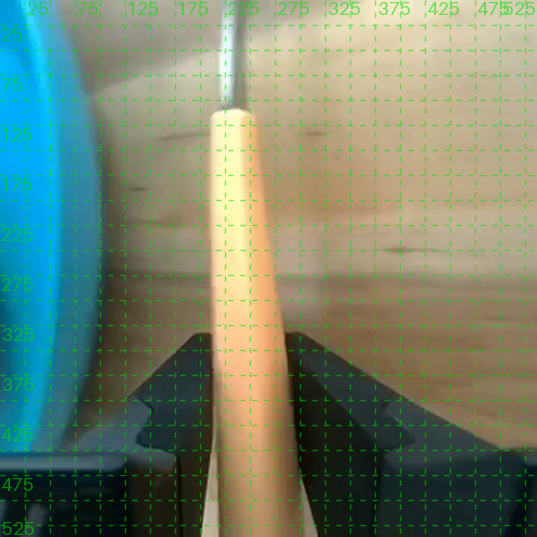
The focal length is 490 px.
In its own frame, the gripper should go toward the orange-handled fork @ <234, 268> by 5 mm left and 22 mm up.
